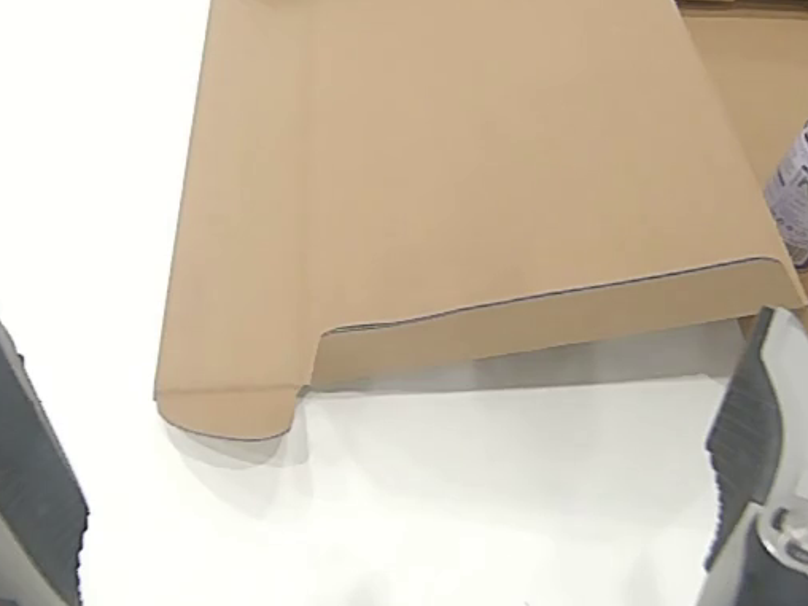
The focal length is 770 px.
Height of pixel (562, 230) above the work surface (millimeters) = 43
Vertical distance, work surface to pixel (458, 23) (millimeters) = 33
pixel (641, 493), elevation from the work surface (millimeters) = 0
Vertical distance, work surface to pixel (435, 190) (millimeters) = 28
